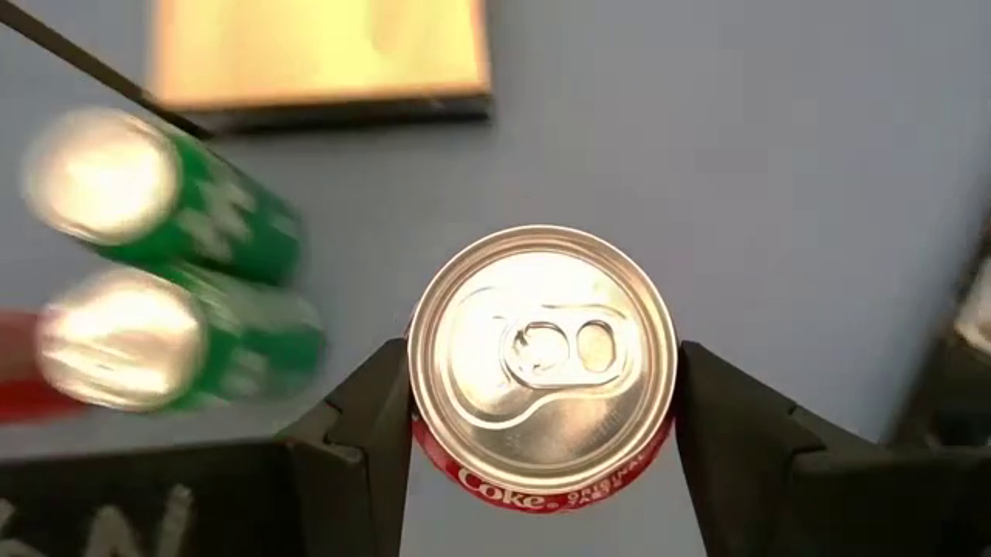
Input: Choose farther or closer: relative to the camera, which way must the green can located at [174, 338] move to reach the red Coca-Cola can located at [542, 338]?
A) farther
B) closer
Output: B)
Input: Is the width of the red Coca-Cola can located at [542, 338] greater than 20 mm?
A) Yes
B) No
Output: A)
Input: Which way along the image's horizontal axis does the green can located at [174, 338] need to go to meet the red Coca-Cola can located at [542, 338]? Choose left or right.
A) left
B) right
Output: B)
